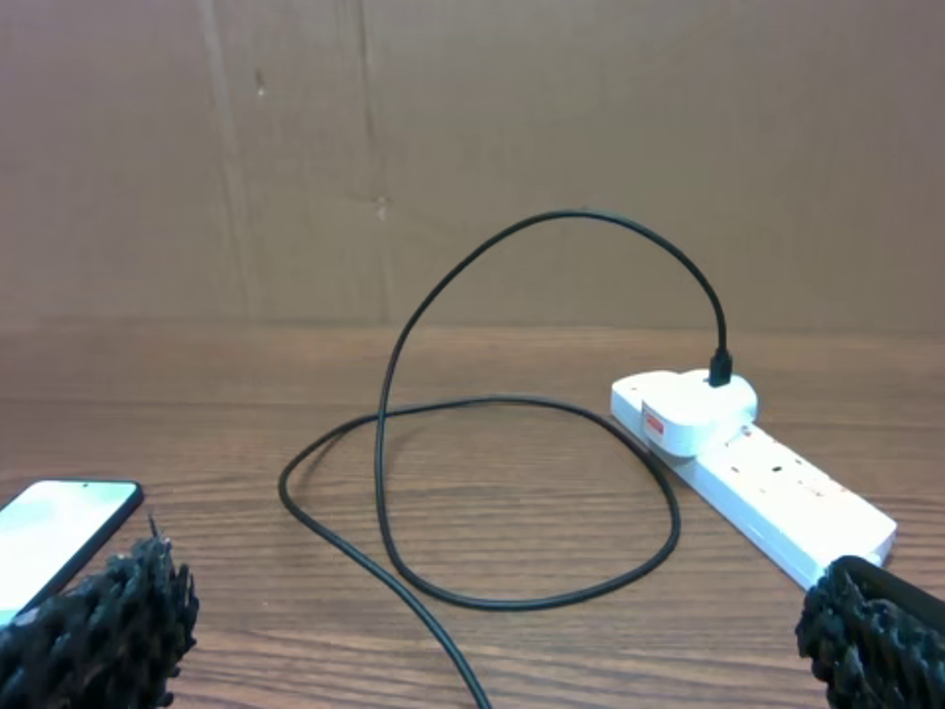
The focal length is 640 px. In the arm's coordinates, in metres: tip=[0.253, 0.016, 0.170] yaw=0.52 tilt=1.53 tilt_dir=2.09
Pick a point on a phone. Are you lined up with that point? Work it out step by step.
Phone: pixel (28, 550)
Where the gripper would land if it went straight down: below the picture
Offset right in the picture ≈ -0.274 m
Offset up in the picture ≈ 0.194 m
Picture right, in the arm's axes = (cos(yaw), sin(yaw)) = (cos(0.52), sin(0.52)) = (0.868, 0.497)
Picture up, in the arm's axes = (-sin(yaw), cos(yaw)) = (-0.497, 0.868)
Move = offset right · picture right + offset up · picture up = -0.274 · (0.868, 0.497) + 0.194 · (-0.497, 0.868) = (-0.334, 0.032) m
New position = tip + move = (0.253, 0.016) + (-0.334, 0.032) = (-0.081, 0.048) m
Length of the move = √((-0.334)² + 0.032²) = 0.336 m
Lined up (within 0.02 m)? 0.336 ≥ 0.02, so no
